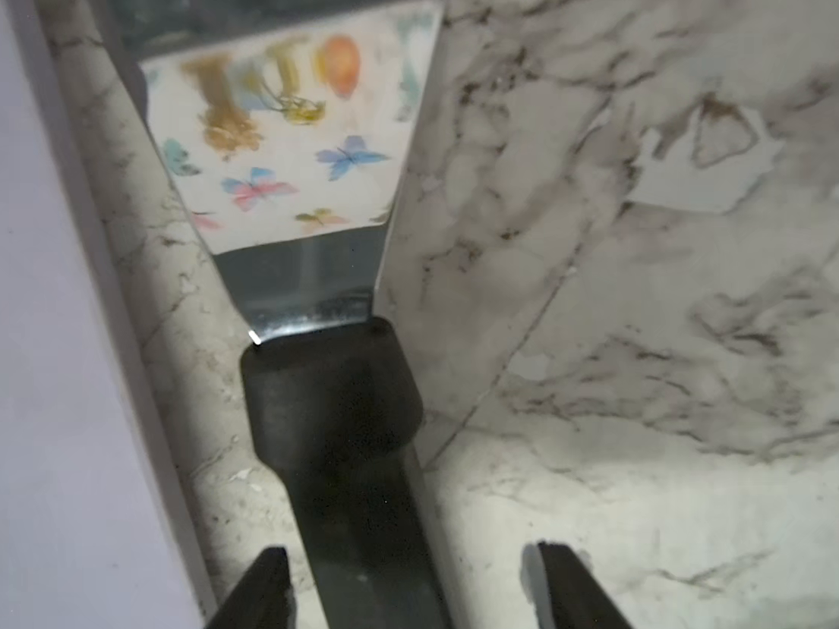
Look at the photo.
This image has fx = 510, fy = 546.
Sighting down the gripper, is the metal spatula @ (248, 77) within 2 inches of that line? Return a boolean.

False

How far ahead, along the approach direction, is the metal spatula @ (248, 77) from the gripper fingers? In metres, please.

0.013 metres.

